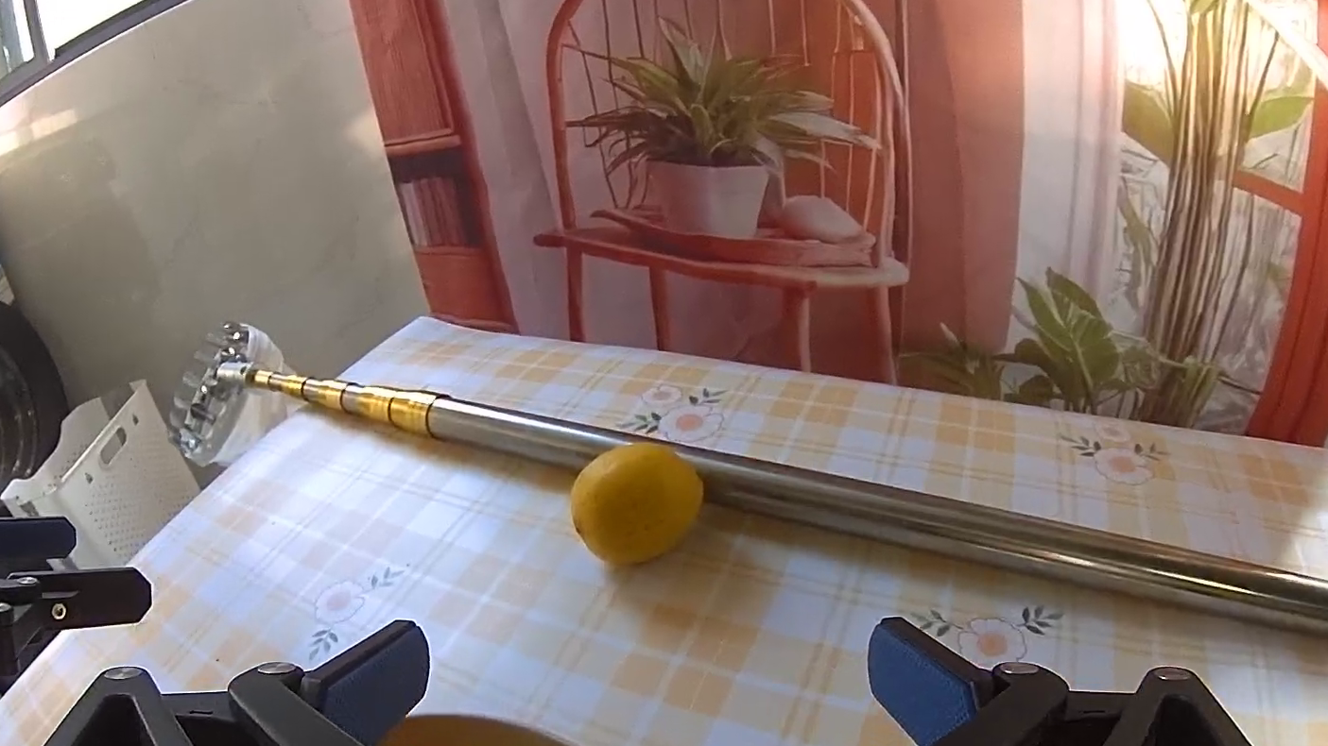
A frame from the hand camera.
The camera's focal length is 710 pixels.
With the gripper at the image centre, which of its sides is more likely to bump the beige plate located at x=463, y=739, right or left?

left

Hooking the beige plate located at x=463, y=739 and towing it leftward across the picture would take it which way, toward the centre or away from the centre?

away from the centre

